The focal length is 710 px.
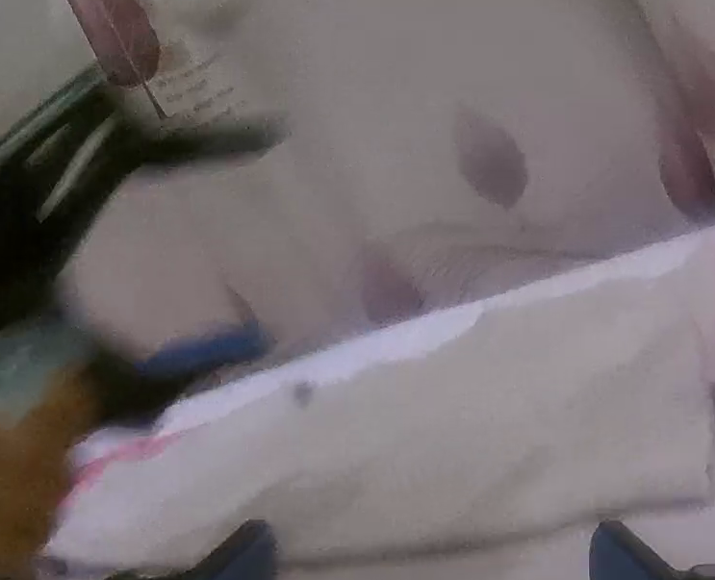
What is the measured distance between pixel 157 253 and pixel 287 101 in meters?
0.218

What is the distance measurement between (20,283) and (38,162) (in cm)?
4.0

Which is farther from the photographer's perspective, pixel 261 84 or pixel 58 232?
pixel 261 84

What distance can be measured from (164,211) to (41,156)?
1.576 ft

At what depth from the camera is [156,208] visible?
690 mm

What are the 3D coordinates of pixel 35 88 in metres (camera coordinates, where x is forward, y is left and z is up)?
(0.682, 0.339, 0.215)

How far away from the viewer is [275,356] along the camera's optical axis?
67.7 centimetres

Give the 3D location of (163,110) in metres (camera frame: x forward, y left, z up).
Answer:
(0.581, 0.165, 0.152)

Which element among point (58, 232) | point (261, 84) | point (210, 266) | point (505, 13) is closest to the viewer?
point (58, 232)

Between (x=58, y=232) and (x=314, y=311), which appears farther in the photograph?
(x=314, y=311)

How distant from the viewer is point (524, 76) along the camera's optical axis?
52.0cm

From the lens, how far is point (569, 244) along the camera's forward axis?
555mm

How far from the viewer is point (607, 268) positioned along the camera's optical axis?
511mm

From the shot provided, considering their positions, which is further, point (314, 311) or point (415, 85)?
point (314, 311)

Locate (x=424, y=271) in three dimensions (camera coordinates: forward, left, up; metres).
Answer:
(0.612, -0.057, 0.016)

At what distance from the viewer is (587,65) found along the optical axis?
19.61 inches

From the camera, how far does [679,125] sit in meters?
0.486

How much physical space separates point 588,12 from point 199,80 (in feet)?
1.066

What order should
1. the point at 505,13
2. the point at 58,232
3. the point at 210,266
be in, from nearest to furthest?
the point at 58,232 < the point at 505,13 < the point at 210,266

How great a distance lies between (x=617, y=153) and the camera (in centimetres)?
51.3

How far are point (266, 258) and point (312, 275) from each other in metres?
0.045

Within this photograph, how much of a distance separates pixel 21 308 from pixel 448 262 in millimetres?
422

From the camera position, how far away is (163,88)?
0.582 metres
